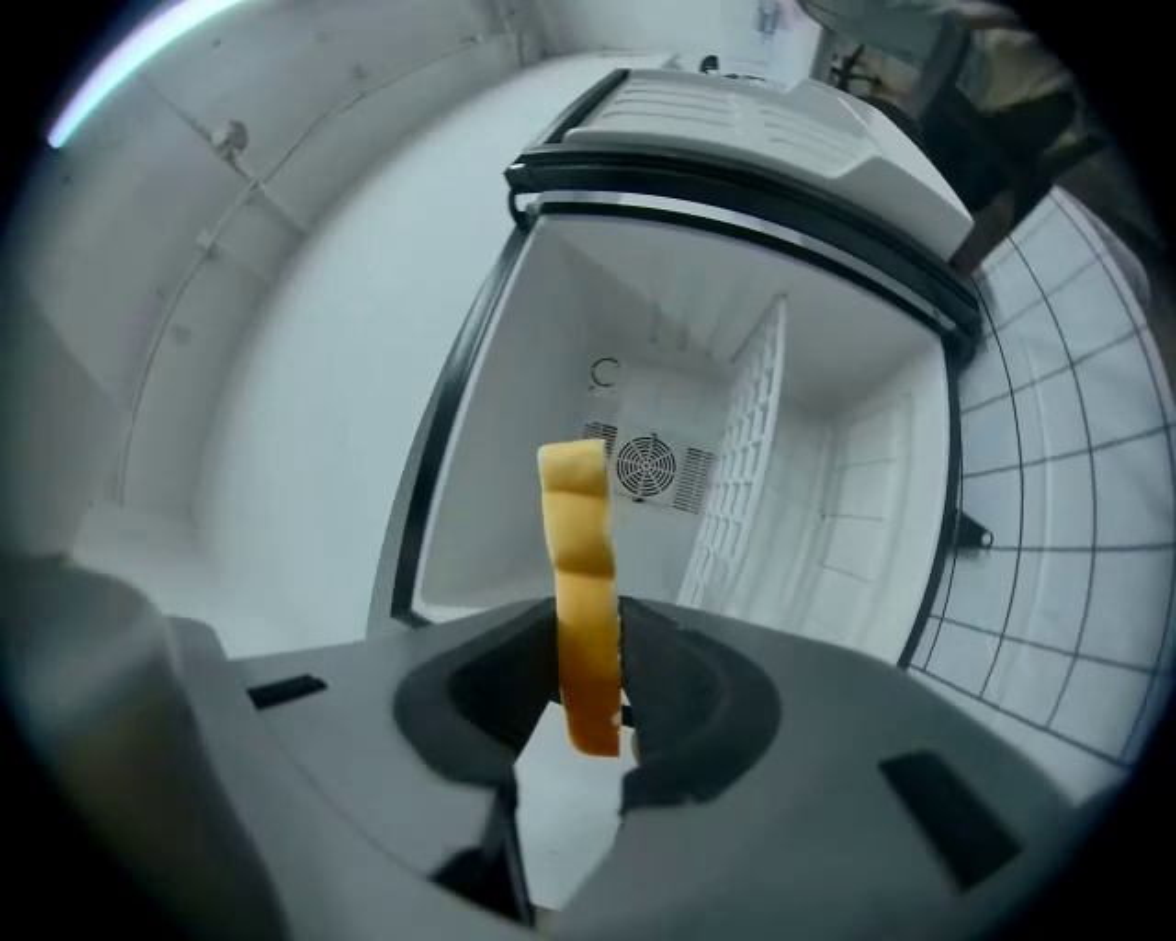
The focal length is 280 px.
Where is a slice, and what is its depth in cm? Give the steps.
Pixel: (585, 609)
Endpoints: (555, 601), (616, 596)
Apparent span = sqrt((616 - 555)^2 + (601 - 596)^2) = 61 px
Real span ≈ 2.3 cm
Depth = focal length * real span / apparent span = 280 * 2.3 / 61 = 10.6 cm
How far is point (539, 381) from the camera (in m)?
0.30
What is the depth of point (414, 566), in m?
0.20
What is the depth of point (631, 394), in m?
0.39
